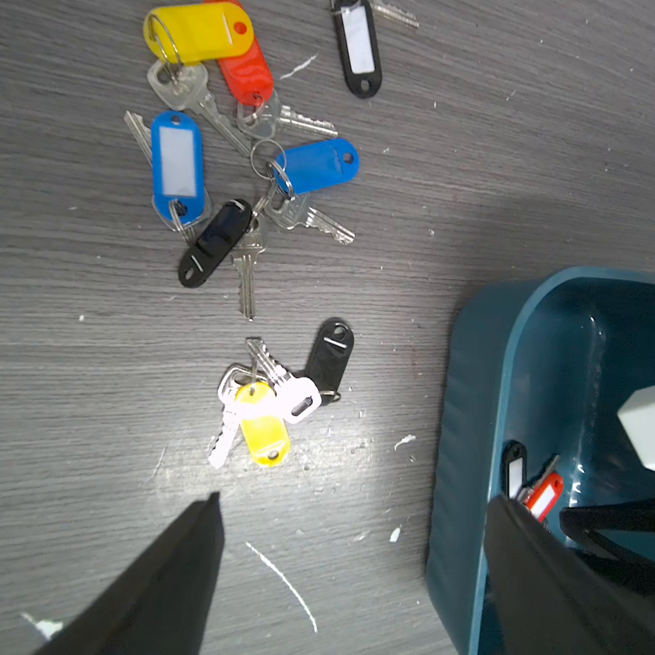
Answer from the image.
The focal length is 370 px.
Q: gripper has to go left to reach the blue-tagged key @ (324, 162)?
A) Yes B) No
A: A
Q: Does the red-tagged key @ (248, 73) lie closer than 0.13 m to the tips of the claw?
A) Yes B) No
A: B
Q: Exercise: find the lateral displacement from the fingertips to the blue tag @ (175, 130).
A) left 0.080 m B) right 0.080 m
A: A
Q: Whether the yellow tag @ (212, 30) is to the gripper's right.
A) Yes B) No
A: B
Q: How far is the yellow tag @ (212, 30) from where the picture was taken?
A) 0.024 m B) 0.046 m C) 0.170 m D) 0.088 m
A: C
Q: Forward gap along the tool axis between gripper tips and the blue tag @ (175, 130)?
A) 0.130 m B) 0.070 m
A: A
Q: Along the line the hand is pointing, how far ahead of the fingertips does the blue-tagged key @ (324, 162) lie?
A) 0.150 m B) 0.069 m
A: A
